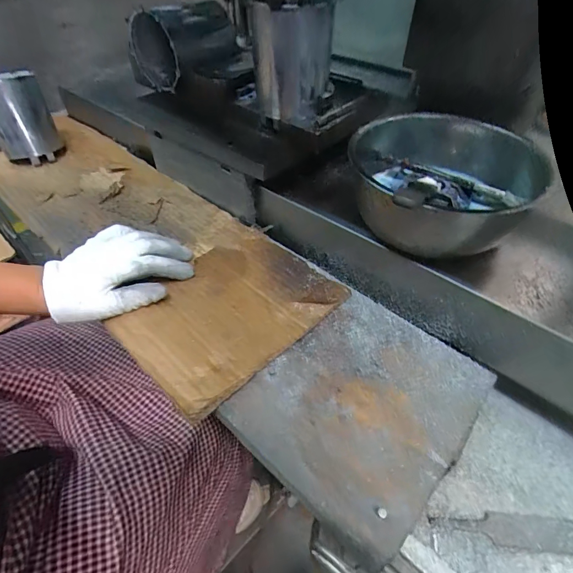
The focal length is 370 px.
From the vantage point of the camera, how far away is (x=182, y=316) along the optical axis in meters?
0.378

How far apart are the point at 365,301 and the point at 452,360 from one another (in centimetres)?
10.5

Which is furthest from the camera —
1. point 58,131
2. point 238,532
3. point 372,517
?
point 238,532

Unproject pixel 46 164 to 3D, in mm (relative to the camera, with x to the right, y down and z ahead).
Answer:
(-394, -200, 603)

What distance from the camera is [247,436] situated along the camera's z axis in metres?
0.300

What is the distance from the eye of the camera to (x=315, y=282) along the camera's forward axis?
412mm

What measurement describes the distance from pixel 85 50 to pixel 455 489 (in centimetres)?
92.4

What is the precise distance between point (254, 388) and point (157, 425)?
0.235m

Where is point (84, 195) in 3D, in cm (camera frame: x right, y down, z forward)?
(-30.2, -13.6, 54.9)

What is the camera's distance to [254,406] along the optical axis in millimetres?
318

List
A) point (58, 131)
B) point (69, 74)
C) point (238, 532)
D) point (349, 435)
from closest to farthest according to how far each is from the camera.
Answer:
point (349, 435), point (58, 131), point (69, 74), point (238, 532)

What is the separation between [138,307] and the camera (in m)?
0.381

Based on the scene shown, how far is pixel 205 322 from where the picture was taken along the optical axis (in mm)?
372

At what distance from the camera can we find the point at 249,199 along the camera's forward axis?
18.63 inches

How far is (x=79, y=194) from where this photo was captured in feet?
1.803

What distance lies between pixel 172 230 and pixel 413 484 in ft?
1.304

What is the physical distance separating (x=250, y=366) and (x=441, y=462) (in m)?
0.174

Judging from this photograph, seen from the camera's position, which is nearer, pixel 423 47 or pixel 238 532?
pixel 423 47

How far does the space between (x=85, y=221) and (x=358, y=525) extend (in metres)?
0.486

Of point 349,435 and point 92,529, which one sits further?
point 92,529

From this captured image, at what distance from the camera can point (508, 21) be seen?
58.6 centimetres

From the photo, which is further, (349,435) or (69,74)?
(69,74)

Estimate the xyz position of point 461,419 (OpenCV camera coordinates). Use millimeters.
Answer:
(148, 113, 312)
